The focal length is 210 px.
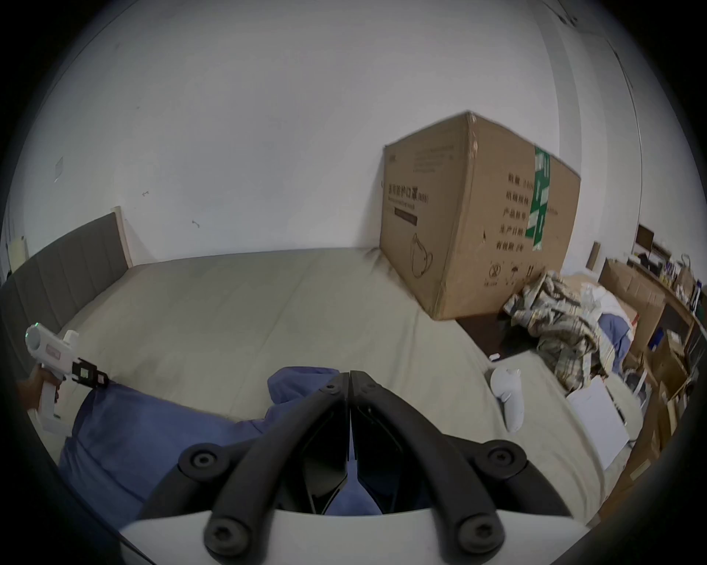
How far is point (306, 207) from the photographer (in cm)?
89.4

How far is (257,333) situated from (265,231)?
2.074 feet

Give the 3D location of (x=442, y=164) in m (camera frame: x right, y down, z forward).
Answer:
(0.210, -0.282, 0.419)

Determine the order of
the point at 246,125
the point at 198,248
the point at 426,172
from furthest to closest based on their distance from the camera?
the point at 198,248 → the point at 246,125 → the point at 426,172

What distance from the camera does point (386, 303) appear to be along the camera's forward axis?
56.7 cm

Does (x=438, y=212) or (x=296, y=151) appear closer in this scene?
(x=438, y=212)

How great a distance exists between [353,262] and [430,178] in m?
0.441

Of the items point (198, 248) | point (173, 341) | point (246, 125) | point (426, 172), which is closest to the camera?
point (173, 341)

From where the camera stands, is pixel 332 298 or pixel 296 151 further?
pixel 296 151

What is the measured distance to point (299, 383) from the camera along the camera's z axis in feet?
0.997

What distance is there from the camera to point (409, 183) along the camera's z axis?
2.028 ft

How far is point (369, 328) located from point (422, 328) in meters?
0.127

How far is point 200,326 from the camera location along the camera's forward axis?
0.428 meters

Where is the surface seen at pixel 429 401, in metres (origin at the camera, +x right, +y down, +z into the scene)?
(0.125, 0.195, 0.295)

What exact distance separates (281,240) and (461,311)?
816 millimetres

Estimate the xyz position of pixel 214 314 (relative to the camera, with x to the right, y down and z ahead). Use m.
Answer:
(-0.373, 0.084, 0.475)

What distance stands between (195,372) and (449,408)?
465mm

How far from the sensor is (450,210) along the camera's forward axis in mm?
413

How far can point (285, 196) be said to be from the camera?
33.68 inches

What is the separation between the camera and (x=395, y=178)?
2.418 ft

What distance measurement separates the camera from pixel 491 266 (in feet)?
1.457

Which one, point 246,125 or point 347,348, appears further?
point 246,125

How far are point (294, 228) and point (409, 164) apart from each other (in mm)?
581
